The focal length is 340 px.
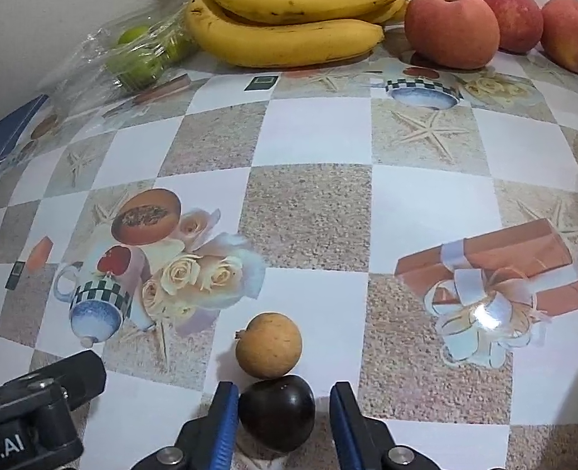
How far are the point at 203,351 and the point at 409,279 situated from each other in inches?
3.87

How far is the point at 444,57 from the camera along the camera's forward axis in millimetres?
210

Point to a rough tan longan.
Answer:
[268,345]

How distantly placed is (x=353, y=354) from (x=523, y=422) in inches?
3.22

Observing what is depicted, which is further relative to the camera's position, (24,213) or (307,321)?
(24,213)

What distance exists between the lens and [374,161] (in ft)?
0.59

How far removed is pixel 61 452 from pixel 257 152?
18.0cm

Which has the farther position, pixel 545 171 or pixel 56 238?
pixel 56 238

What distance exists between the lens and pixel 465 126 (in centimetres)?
18.4

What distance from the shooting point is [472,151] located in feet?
0.57

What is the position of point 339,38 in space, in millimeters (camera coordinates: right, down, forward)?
(37, -149, 224)

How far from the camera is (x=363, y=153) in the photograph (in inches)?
7.26

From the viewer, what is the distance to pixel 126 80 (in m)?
0.29

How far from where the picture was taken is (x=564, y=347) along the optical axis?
0.363 ft

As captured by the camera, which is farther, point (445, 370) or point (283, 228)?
point (283, 228)

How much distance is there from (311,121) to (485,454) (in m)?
0.20

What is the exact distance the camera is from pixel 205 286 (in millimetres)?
163

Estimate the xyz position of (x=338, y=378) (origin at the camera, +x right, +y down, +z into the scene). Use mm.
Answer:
(20, 57, 128)
